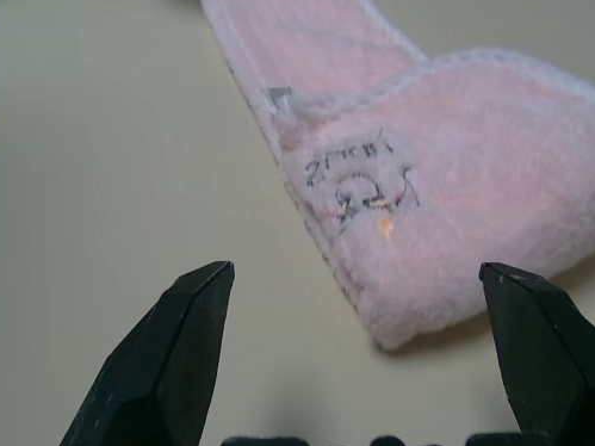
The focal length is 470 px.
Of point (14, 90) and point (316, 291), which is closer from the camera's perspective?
point (316, 291)

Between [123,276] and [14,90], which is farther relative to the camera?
[14,90]

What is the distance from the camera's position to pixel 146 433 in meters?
0.077

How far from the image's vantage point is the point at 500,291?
0.361ft

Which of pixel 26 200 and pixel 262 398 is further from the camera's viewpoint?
pixel 26 200

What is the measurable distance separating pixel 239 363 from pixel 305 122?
0.134 meters

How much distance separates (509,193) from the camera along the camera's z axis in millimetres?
193

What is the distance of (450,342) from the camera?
17.9 centimetres

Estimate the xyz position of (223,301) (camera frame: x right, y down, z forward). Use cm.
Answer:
(-1.8, 1.9, 11.7)

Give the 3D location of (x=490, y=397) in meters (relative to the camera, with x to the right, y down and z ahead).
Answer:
(0.070, 0.063, 0.165)

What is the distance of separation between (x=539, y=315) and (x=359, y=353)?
0.093 m

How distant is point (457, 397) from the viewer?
165mm

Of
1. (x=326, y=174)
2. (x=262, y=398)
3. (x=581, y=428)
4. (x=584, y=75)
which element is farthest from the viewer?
(x=584, y=75)

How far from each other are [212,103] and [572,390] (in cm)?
24.7

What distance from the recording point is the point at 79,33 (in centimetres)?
33.4

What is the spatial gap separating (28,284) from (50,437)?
0.067 metres

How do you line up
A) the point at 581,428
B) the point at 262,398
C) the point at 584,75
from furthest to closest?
the point at 584,75 > the point at 262,398 > the point at 581,428

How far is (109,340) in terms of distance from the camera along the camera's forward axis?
0.177 meters

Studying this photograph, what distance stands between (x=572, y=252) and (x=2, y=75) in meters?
0.333

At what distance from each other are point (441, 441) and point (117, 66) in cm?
28.5

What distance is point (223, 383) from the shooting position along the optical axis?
0.548 feet

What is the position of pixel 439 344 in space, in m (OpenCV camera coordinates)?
(0.055, 0.047, 0.179)

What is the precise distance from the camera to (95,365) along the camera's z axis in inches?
6.71
